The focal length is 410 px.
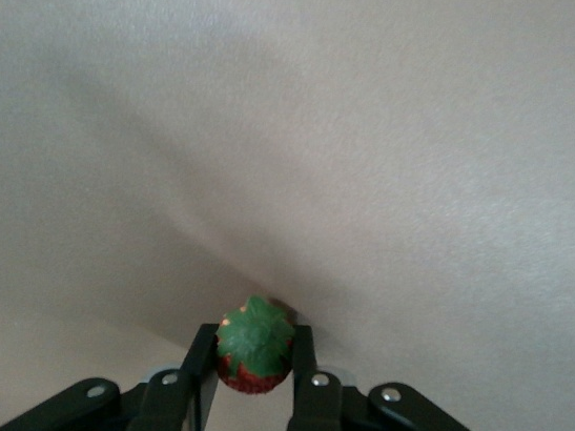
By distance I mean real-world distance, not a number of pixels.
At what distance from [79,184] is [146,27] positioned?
2.47 inches

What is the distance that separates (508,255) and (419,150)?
51mm

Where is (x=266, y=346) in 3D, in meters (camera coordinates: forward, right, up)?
(0.137, -0.007, -0.044)

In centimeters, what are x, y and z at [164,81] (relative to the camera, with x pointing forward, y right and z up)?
(14.4, -4.4, 4.8)

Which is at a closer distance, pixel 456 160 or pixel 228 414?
pixel 456 160

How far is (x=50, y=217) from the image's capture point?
155mm

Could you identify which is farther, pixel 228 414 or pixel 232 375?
pixel 228 414

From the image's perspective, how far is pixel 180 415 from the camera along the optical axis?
9.7cm

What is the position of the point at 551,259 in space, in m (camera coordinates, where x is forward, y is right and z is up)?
(0.150, 0.097, -0.016)

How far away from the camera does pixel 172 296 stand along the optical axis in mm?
159

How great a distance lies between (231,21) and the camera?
14.0 cm

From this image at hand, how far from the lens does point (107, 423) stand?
0.347 ft

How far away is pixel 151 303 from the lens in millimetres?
160

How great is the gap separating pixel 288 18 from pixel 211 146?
5.2cm

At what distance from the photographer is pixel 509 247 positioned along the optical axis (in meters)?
0.150

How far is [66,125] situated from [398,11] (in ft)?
0.411

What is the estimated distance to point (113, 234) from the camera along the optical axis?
0.155 m

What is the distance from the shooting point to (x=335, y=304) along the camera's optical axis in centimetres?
15.7

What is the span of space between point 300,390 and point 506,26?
13.4 cm

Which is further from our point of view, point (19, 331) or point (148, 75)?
point (19, 331)

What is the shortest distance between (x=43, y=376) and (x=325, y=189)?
140 millimetres
